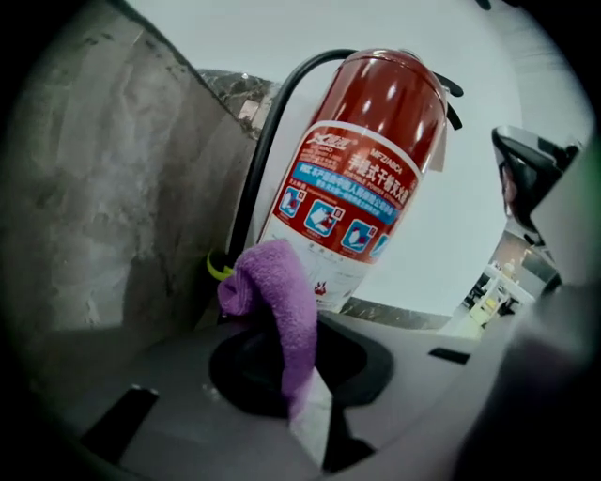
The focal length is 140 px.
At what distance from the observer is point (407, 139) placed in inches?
2.80

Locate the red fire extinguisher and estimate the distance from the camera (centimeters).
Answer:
(367, 169), 7.8 centimeters

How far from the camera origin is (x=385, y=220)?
3.52 inches

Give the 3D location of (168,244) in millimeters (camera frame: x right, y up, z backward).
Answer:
(-122, -4, -104)

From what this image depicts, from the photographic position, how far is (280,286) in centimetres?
8.3

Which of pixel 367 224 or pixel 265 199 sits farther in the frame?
pixel 265 199

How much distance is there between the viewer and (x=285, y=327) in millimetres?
80

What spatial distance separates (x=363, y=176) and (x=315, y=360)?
12.9 centimetres

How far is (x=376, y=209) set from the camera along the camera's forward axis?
85 millimetres

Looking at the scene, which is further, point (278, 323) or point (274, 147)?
point (274, 147)

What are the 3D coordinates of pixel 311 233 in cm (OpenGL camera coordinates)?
(0.7, 0.5, -9.2)

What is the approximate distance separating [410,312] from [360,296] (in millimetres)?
231

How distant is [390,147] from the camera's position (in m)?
0.073

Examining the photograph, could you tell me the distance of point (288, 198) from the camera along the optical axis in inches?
3.79

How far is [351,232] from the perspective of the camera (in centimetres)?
8.9

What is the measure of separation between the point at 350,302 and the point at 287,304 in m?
0.272

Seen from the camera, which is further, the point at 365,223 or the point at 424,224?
the point at 424,224

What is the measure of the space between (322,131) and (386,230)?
8.4 cm

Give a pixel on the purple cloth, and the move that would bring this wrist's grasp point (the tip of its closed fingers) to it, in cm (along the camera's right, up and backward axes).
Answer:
(279,291), offset (-2.1, 2.2, 2.8)
